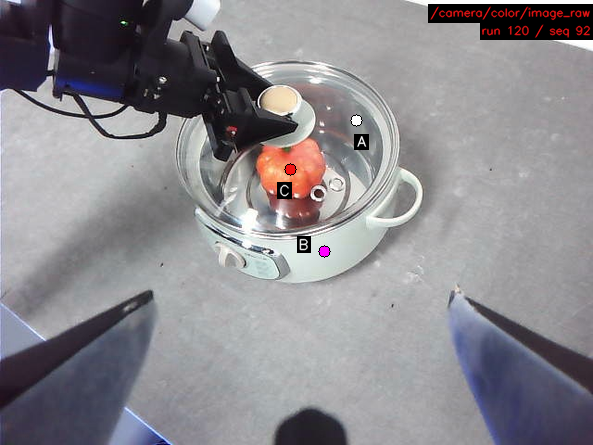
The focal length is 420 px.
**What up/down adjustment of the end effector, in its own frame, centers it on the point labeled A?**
0.001 m up

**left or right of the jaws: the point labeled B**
Right

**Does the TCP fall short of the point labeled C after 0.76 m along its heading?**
No

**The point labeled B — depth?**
0.433 m

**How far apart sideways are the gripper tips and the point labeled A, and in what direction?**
0.066 m to the right

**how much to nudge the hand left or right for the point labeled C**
0.014 m to the left

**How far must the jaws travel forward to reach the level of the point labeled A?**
0.410 m

